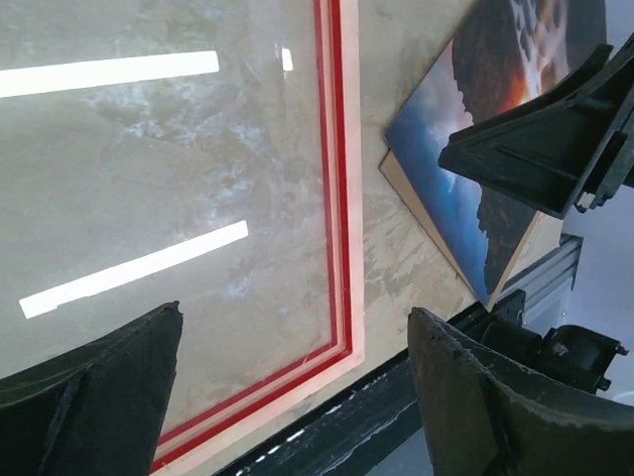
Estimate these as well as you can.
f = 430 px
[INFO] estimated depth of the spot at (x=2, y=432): 0.061 m
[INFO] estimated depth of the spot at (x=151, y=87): 0.227 m
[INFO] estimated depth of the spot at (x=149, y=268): 0.251 m
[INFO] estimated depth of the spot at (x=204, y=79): 0.244 m
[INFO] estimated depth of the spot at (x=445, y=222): 0.433 m
